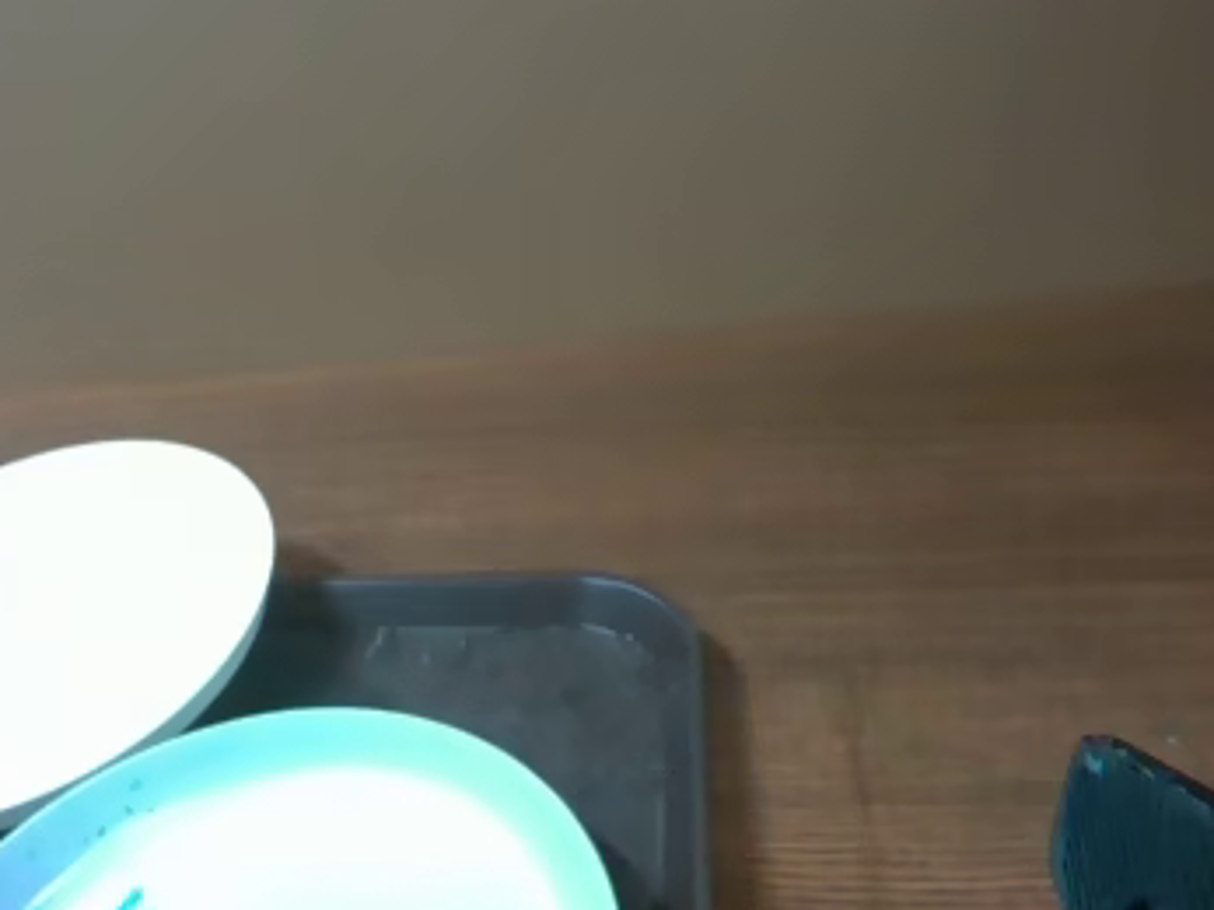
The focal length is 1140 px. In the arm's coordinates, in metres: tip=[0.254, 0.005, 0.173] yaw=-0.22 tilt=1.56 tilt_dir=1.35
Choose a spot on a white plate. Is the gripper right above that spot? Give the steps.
White plate: pixel (36, 621)
Spot straight below the gripper: below the image
Gap right in the image ≈ -0.207 m
Gap up in the image ≈ 0.278 m
Image right, in the arm's axes = (cos(yaw), sin(yaw)) = (cos(-0.22), sin(-0.22)) = (0.976, -0.218)
Image up, in the arm's axes = (-sin(yaw), cos(yaw)) = (0.218, 0.976)
Move = gap right * image right + gap up * image up = -0.207 * (0.976, -0.218) + 0.278 * (0.218, 0.976) = (-0.141, 0.316) m
Goal = tip + move = (0.254, 0.005) + (-0.141, 0.316) = (0.113, 0.321) m
Distance to move = sqrt((-0.141)^2 + 0.316^2) = 0.346 m
Lined up (within 0.02 m)? 0.346 >= 0.02, so no
